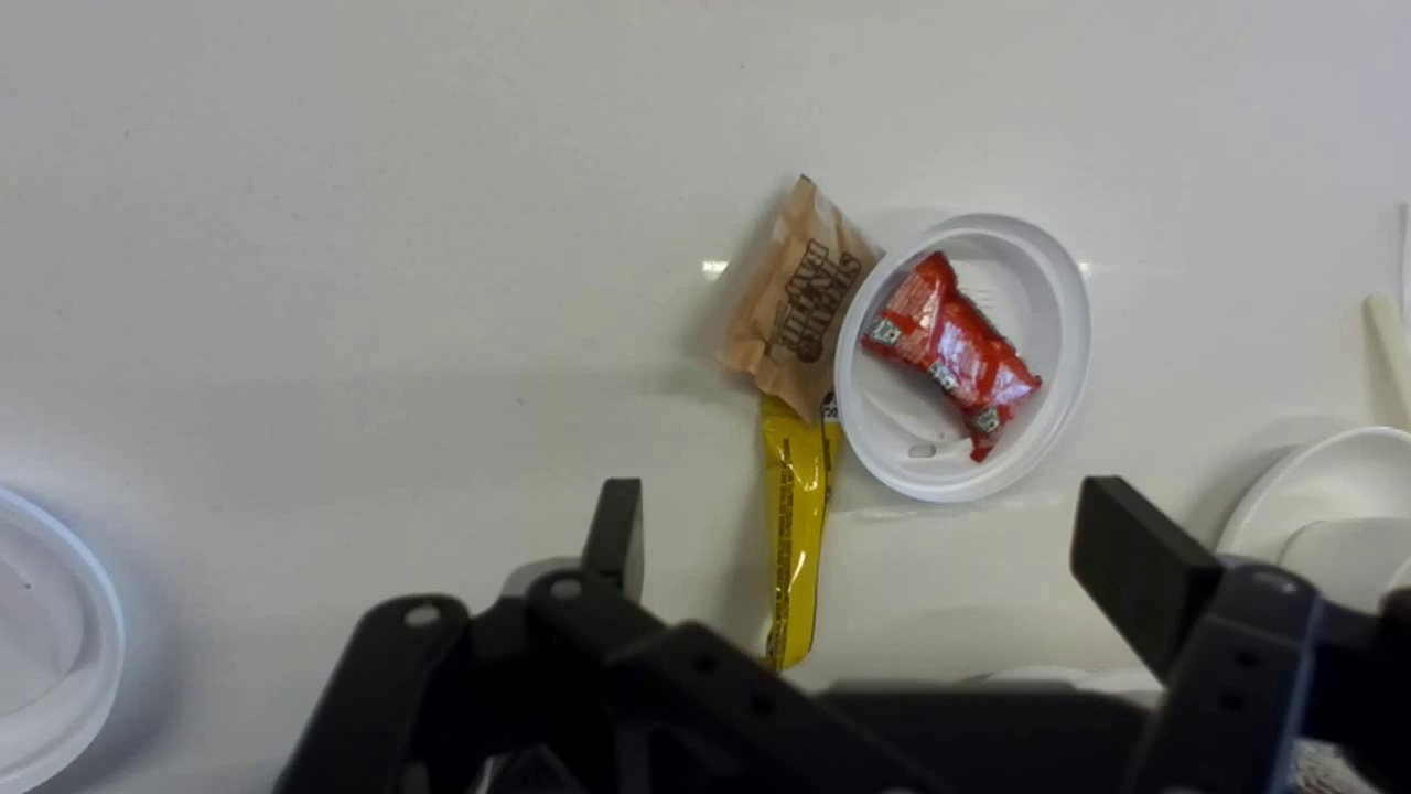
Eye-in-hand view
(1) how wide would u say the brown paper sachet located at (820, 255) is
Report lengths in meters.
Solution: 0.029
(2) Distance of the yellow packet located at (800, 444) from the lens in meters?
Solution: 0.248
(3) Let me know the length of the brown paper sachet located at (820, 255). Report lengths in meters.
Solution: 0.059
